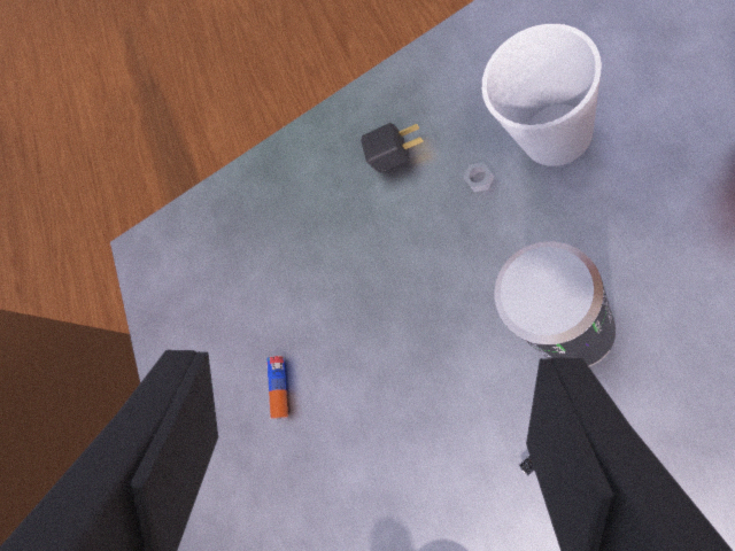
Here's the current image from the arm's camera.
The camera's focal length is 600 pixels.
distance camera the nut seen at (474, 170)
Answer:
469 mm
Please identify which of the charger seen at (387, 146) and the can seen at (556, 302) is nearest the camera.
Answer:
the can
the point at (24, 286) vs the cup seen at (546, 91), which is further away
Answer:
the point at (24, 286)
Depth estimate for the battery seen at (277, 387), please.
Answer:
489 mm
Is the point at (664, 162) farther from the camera than the point at (396, 24), or is it the other way around?
Answer:
the point at (396, 24)
Say the depth of the point at (155, 222).
Answer:
609 mm
